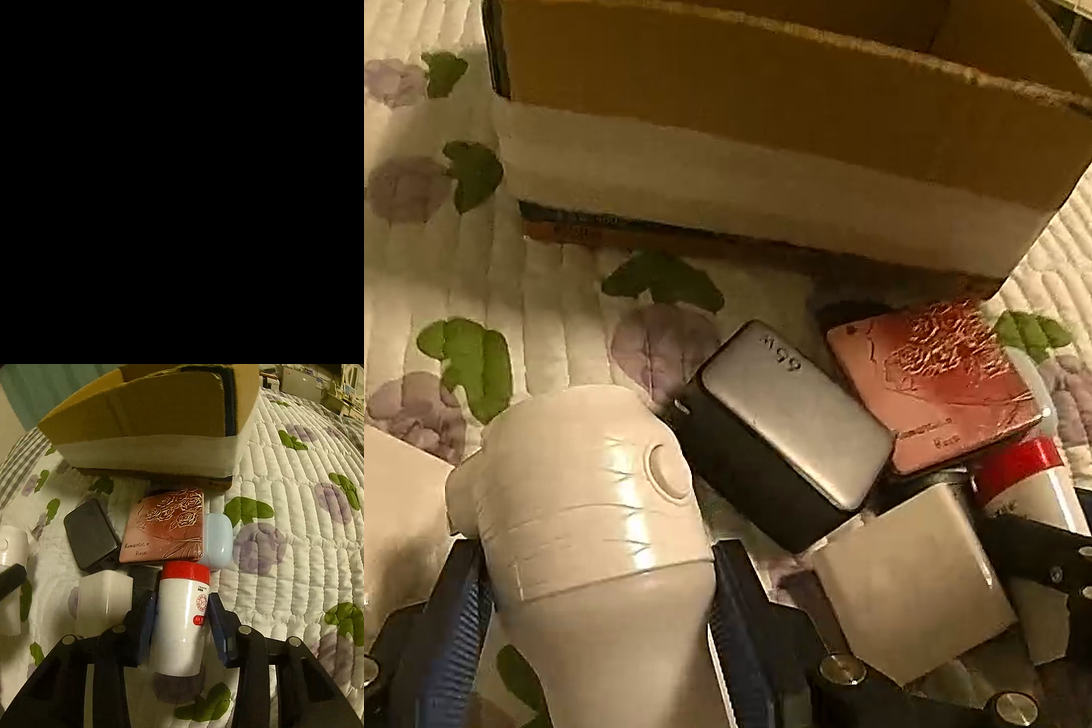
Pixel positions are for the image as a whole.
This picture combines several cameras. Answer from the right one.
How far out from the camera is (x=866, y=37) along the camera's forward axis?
0.319 meters

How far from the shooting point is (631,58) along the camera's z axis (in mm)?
158

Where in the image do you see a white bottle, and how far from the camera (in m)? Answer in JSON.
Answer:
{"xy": [609, 598], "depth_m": 0.087}

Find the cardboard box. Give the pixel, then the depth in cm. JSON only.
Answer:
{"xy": [777, 74], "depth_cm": 16.1}

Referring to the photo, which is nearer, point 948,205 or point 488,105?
point 948,205

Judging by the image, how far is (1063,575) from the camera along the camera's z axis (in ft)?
0.487

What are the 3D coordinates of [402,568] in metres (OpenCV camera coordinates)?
(-0.082, 0.053, 0.133)

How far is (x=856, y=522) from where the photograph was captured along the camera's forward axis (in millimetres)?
193

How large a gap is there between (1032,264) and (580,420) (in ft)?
0.859

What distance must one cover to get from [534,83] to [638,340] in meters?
0.096

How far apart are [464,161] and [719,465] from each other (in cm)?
17.9

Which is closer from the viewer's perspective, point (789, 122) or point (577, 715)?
point (577, 715)

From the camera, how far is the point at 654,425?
0.110 m

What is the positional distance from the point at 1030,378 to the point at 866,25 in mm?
221

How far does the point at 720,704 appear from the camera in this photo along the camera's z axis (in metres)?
0.096

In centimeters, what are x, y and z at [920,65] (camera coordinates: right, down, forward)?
(5.9, -8.5, 15.5)

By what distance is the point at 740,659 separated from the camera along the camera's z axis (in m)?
0.088

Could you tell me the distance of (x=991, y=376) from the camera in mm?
217

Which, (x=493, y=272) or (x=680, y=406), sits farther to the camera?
(x=493, y=272)
